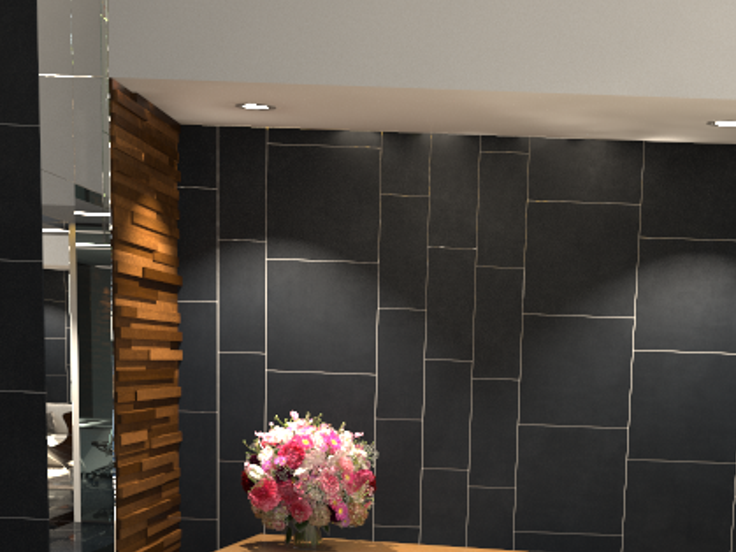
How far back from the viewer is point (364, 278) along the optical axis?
810cm

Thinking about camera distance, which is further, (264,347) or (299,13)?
(264,347)

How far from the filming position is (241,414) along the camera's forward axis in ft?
26.6

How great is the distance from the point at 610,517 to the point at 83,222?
3046 millimetres

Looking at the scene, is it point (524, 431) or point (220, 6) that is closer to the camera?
point (220, 6)

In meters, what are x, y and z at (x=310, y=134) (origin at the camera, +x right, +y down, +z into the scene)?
(-0.28, -0.68, 8.16)

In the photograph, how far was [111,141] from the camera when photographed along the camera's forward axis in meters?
6.94

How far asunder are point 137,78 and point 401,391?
2109 millimetres

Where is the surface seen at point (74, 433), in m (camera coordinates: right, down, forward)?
(-1.30, 0.69, 6.88)

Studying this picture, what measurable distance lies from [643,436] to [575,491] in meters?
0.46

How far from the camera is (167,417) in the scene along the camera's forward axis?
25.9 feet

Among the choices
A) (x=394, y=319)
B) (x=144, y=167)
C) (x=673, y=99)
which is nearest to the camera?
(x=673, y=99)

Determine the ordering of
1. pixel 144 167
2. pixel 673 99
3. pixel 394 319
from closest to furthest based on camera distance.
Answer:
pixel 673 99, pixel 144 167, pixel 394 319

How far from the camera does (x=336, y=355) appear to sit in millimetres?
8097

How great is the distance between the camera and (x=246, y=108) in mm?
7592

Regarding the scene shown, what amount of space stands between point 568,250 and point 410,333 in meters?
0.91

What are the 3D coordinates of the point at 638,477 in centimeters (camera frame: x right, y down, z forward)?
(142, 102, 792)

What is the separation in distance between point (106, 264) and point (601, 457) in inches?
108

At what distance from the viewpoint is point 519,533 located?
7.96m

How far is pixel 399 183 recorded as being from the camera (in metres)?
8.11

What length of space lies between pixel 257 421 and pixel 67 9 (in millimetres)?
2242

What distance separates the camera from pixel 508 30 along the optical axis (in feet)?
22.3

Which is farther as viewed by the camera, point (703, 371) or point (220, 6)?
point (703, 371)
